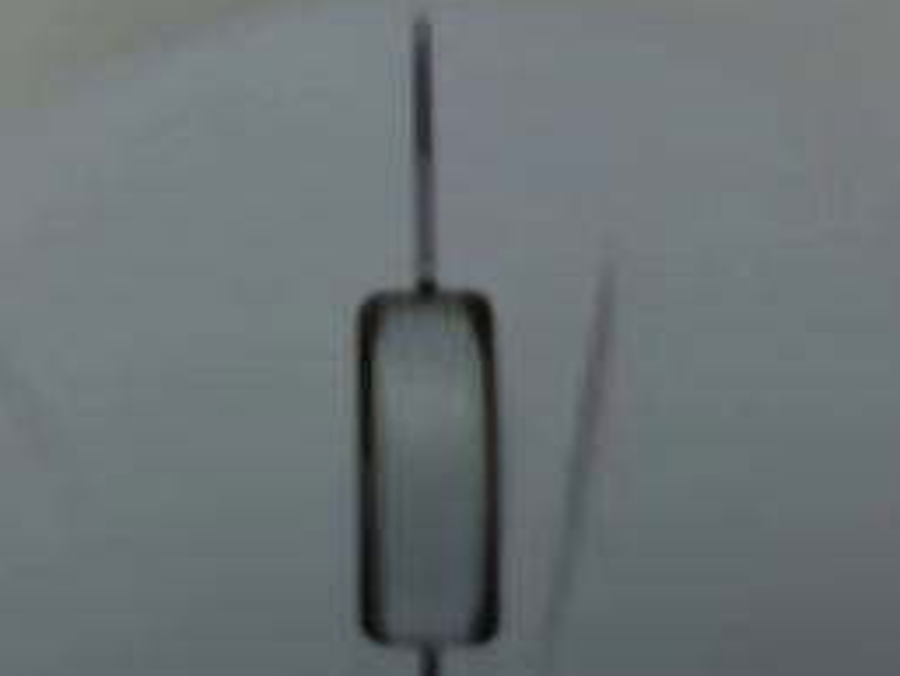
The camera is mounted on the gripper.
the grey scroll wheel measured length (mm) ... 16
the grey scroll wheel distance from lens (mm) ... 99
